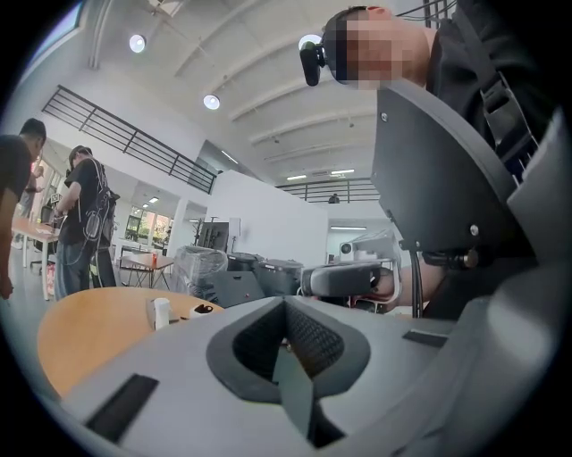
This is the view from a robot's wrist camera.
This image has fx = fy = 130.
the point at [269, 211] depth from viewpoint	3.508 m
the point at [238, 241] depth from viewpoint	3.593 m
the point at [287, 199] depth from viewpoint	3.363 m
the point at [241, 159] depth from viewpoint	6.457 m
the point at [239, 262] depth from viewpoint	2.302 m
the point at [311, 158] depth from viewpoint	7.271 m
